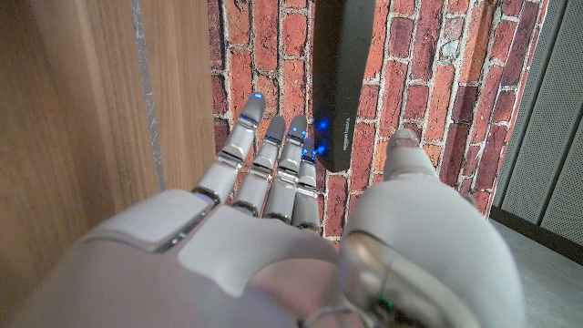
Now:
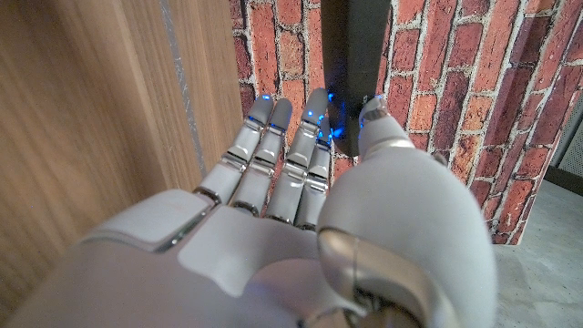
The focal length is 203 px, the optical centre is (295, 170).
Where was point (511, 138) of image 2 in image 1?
[459, 182]
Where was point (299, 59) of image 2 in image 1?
[273, 101]
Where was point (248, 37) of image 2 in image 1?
[226, 77]
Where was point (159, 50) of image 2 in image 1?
[130, 85]
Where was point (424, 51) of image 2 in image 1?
[384, 104]
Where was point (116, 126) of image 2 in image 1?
[66, 158]
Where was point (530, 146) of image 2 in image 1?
[475, 189]
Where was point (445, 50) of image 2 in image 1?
[401, 105]
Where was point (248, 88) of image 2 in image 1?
[222, 123]
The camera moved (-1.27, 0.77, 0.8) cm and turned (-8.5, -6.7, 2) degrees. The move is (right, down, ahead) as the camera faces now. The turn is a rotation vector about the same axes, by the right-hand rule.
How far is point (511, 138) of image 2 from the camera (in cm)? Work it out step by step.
Same point in image 1: (459, 182)
Lens distortion: small
Corrected for the turn = (459, 182) rotated by (8.5, 6.7, -2) degrees = (503, 145)
Disparity in x = 503 - 511 = -8 px, too small to triangulate
Depth: about 54.6 cm
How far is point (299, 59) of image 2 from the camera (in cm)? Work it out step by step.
Same point in image 1: (273, 101)
Lens distortion: small, but non-square pixels can throw off triangulation
Depth: about 50.2 cm
